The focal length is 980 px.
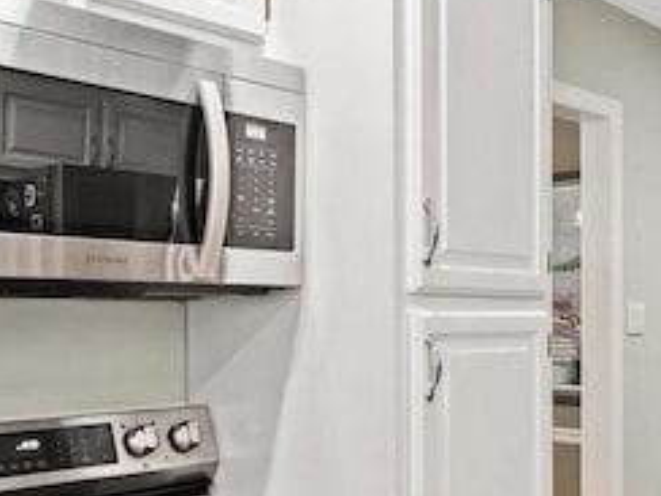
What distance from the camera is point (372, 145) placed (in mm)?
1802

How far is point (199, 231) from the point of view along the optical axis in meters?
1.77

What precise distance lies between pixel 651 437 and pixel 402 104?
6.98 feet

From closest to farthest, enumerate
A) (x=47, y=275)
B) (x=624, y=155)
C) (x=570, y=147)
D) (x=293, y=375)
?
(x=47, y=275), (x=293, y=375), (x=624, y=155), (x=570, y=147)

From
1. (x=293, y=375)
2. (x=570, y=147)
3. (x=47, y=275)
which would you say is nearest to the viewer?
(x=47, y=275)

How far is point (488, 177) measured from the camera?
191cm

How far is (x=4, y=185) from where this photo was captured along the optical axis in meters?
1.58

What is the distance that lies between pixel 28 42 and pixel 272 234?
20.4 inches

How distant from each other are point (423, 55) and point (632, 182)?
182 cm

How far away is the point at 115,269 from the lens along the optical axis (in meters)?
1.67

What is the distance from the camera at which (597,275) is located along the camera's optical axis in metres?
3.28

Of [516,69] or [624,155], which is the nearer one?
[516,69]

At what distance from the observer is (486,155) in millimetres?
1910

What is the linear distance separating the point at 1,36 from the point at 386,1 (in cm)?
63

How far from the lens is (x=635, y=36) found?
11.3ft

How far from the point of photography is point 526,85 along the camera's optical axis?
2.02 metres

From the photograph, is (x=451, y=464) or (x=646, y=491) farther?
(x=646, y=491)

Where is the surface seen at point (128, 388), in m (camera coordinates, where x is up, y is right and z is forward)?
(-0.29, -0.40, 2.04)

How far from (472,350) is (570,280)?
2.48 m

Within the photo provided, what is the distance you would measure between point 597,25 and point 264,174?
1.85 m

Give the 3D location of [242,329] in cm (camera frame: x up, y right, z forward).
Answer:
(-17, -17, 203)

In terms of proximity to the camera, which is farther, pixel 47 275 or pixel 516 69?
pixel 516 69

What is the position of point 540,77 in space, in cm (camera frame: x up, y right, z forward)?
(36, 45, 205)
